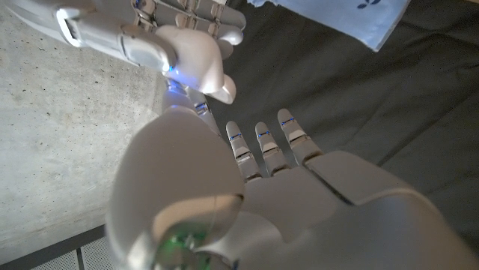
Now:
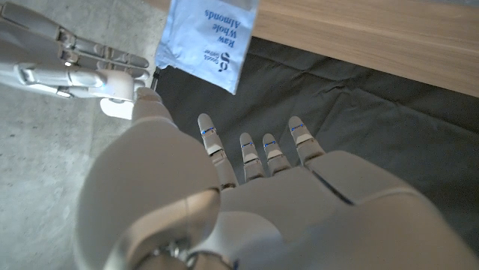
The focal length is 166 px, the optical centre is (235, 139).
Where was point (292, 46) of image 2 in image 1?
out of view
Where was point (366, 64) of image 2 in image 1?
out of view
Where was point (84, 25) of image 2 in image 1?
out of view
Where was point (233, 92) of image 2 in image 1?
[376, 47]
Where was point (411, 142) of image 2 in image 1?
out of view
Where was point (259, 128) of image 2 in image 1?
[335, 107]
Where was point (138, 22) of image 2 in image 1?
out of view
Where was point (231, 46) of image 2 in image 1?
out of view
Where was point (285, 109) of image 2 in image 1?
[383, 87]
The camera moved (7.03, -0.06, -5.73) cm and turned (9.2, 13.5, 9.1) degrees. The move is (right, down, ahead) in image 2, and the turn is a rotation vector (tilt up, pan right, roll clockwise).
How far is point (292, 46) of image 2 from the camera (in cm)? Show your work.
In image 1: out of view, so can't triangulate
Depth by eye ≈ 50.7 cm
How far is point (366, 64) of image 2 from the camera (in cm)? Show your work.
In image 1: out of view, so can't triangulate
Depth by eye ≈ 40.9 cm
